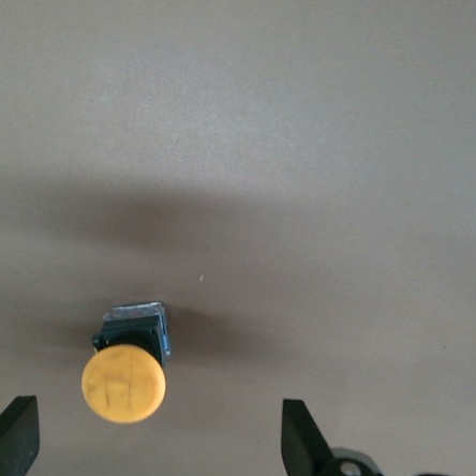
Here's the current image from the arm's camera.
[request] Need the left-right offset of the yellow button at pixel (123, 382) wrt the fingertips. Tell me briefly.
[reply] Should be 2.0 cm to the left.
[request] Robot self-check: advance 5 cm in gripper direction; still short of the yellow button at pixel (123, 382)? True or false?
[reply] false
